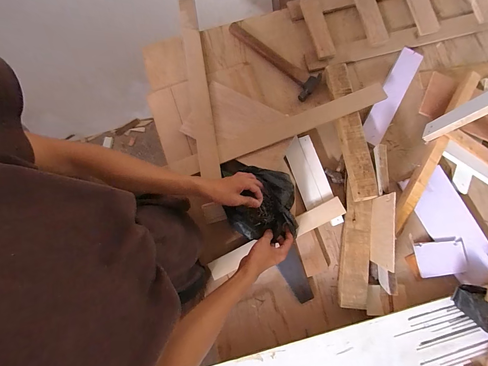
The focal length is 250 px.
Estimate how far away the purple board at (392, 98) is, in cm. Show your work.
Opposite edges: (414, 50), (367, 142)
True span: about 28.2 cm
Apparent span = sqrt((414 - 367)^2 + (142 - 50)^2) = 103 px
Distance from the camera = focal length * true span / apparent span = 250 * 28.2 / 103 = 68.4 cm
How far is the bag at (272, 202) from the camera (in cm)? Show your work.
Opposite edges: (254, 166), (254, 240)
True span: about 17.8 cm
Apparent span = 240 - 166 = 74 px
Distance from the camera = focal length * true span / apparent span = 250 * 17.8 / 74 = 60.1 cm
